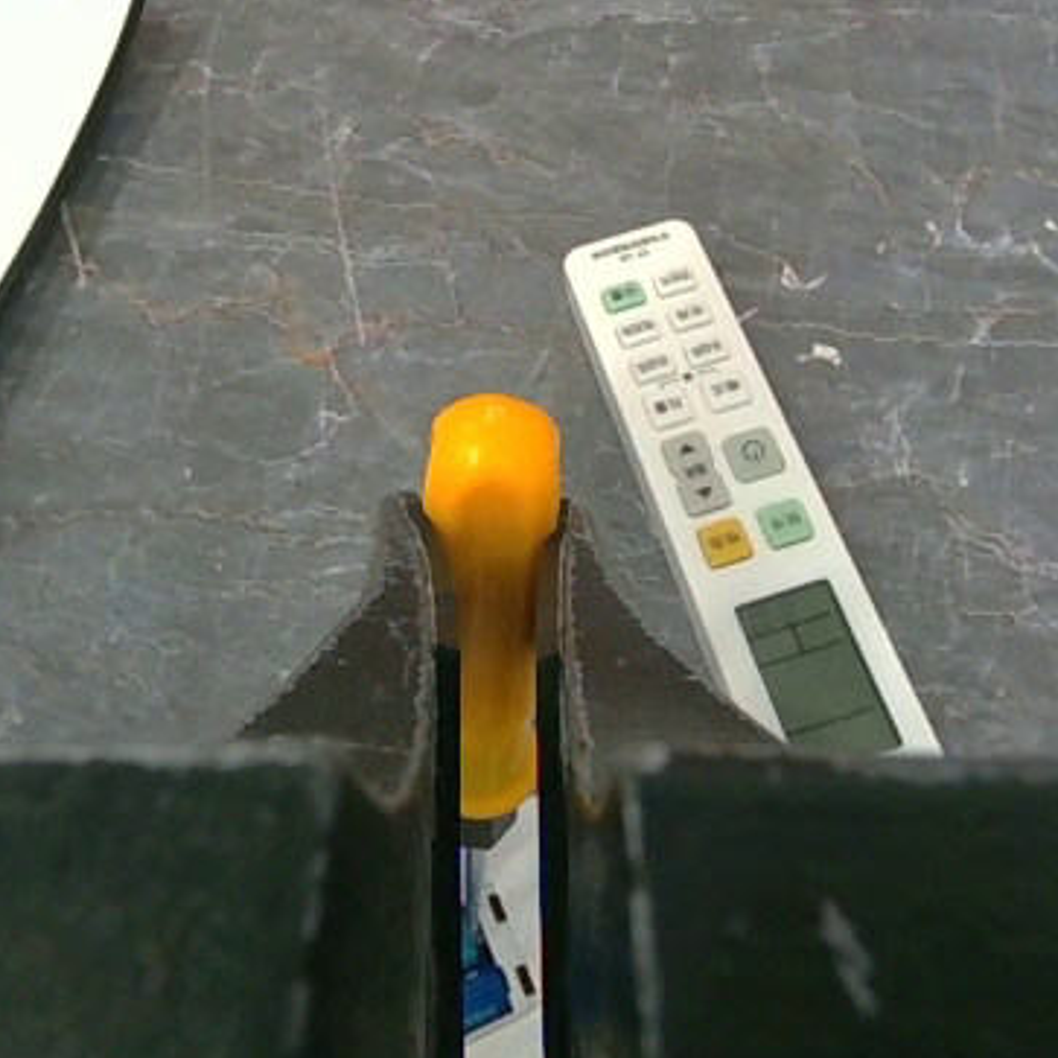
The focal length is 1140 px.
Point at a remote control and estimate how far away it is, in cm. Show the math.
Location: (800, 654)
Opposite edges: (667, 544), (811, 475)
Span in pixels = √((811 − 667)² + (544 − 475)²) = 160 px
Actual span ≈ 3.6 cm
Distance = focal length × actual span ÷ span in pixels = 1140 × 3.6 ÷ 160 = 25.6 cm
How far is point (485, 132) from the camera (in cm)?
34.5
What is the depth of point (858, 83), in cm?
34.0
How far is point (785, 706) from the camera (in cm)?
23.1
